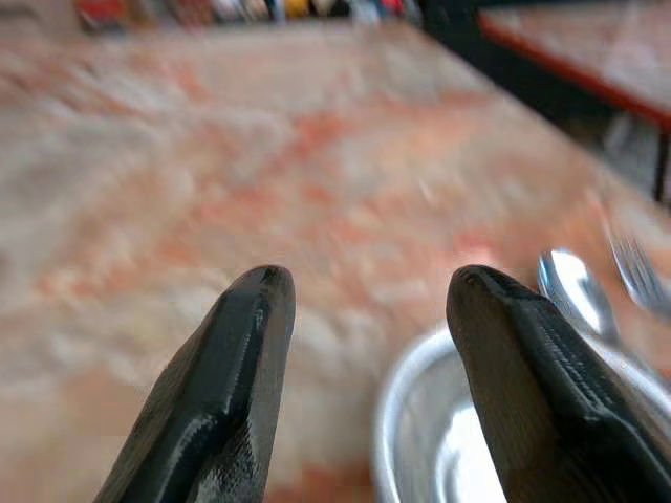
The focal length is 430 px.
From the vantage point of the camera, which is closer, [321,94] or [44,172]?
[44,172]

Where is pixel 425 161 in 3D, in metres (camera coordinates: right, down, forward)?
(0.080, -0.084, 0.396)

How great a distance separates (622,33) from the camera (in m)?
0.839

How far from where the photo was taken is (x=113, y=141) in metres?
0.430

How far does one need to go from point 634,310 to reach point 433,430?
0.161m

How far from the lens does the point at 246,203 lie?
343 mm

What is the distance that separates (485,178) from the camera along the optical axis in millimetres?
373

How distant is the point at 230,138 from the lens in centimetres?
43.1

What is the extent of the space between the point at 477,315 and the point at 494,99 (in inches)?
19.52

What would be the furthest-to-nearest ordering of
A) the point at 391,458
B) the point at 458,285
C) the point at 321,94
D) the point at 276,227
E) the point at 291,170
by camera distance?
1. the point at 321,94
2. the point at 291,170
3. the point at 276,227
4. the point at 391,458
5. the point at 458,285

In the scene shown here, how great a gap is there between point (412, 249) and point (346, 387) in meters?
0.119

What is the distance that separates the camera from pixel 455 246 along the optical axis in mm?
300

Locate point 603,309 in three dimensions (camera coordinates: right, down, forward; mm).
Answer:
(150, 33, 239)

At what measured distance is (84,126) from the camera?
46.0 centimetres

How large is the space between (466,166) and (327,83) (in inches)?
10.16

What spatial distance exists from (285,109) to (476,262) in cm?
30.6

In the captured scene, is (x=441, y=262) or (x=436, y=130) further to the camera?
(x=436, y=130)

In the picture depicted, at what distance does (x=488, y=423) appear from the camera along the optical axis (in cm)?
8.1

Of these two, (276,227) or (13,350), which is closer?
(13,350)

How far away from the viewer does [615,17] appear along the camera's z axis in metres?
0.910

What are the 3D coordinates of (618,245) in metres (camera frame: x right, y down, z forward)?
(0.199, -0.004, 0.299)

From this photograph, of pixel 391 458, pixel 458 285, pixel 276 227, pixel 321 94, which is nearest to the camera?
pixel 458 285

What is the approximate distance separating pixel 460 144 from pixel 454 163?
44 millimetres
